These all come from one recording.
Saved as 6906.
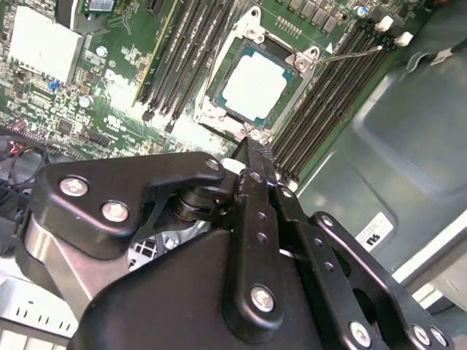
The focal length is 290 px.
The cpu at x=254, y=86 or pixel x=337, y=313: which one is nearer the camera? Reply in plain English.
In the comparison between the cpu at x=254, y=86 and pixel x=337, y=313, the closer to the camera is pixel x=337, y=313.

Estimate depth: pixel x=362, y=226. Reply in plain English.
Pixel x=362, y=226 has a depth from the camera of 7.6 inches.

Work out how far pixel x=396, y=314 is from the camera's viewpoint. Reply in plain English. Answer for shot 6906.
Pixel x=396, y=314 sits 3.5 inches from the camera.

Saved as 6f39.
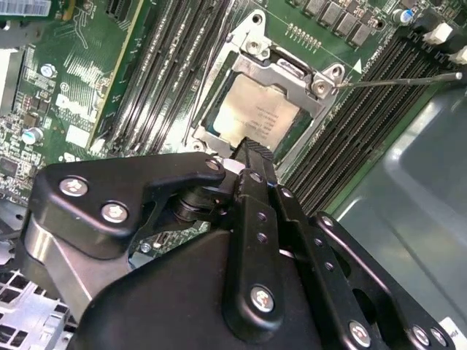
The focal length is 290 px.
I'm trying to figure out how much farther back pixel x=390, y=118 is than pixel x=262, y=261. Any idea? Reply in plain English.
Pixel x=390, y=118 is farther from the camera than pixel x=262, y=261 by 4.4 inches.

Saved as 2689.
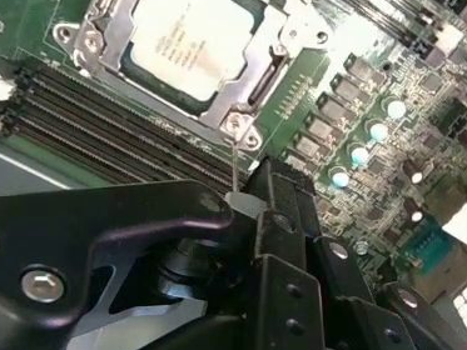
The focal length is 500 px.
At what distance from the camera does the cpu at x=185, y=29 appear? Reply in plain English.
In this image, the depth of the cpu at x=185, y=29 is roughly 8.3 inches.

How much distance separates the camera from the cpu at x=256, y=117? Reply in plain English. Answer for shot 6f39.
The cpu at x=256, y=117 has a depth from the camera of 7.0 inches.

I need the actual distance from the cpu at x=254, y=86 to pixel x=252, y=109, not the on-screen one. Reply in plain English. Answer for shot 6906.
Going straight from the cpu at x=254, y=86 to pixel x=252, y=109 covers 0.8 inches.

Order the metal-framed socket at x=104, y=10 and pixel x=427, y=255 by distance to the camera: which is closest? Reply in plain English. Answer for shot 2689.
For the metal-framed socket at x=104, y=10 versus pixel x=427, y=255, closer to the camera is the metal-framed socket at x=104, y=10.

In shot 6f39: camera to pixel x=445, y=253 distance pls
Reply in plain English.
Seen from the camera, pixel x=445, y=253 lies at a depth of 5.4 inches.

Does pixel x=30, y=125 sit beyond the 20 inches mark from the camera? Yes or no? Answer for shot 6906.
No

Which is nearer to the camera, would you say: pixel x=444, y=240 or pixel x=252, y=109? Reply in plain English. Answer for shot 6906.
Of the two, pixel x=444, y=240 and pixel x=252, y=109, the one nearest the camera is pixel x=444, y=240.

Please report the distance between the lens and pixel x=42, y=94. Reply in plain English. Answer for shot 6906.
From the look of it, pixel x=42, y=94 is 9.8 inches from the camera.

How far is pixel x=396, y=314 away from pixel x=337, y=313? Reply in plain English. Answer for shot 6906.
In the real scene, pixel x=396, y=314 and pixel x=337, y=313 are separated by 1.3 inches, point to point.

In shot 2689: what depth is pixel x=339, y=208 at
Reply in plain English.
The camera's distance to pixel x=339, y=208 comes out to 10.1 inches.

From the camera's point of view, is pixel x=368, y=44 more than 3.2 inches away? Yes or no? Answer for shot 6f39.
Yes

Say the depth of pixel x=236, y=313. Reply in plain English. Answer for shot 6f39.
Relative to the camera, pixel x=236, y=313 sits at a depth of 2.4 inches.

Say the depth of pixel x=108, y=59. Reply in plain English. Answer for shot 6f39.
Relative to the camera, pixel x=108, y=59 sits at a depth of 6.6 inches.

